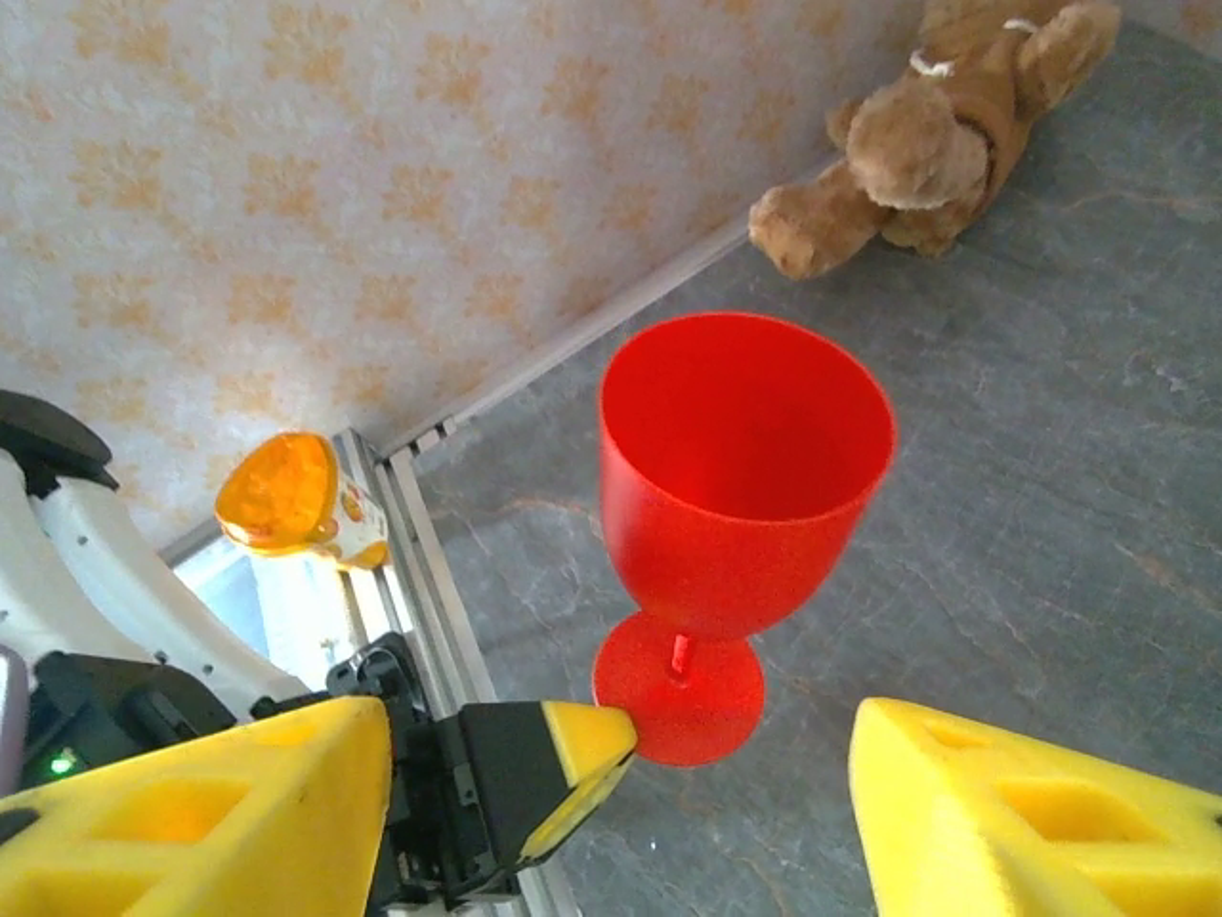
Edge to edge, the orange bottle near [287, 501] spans 11.6 cm.
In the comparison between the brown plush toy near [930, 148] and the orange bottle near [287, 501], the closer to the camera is the brown plush toy.
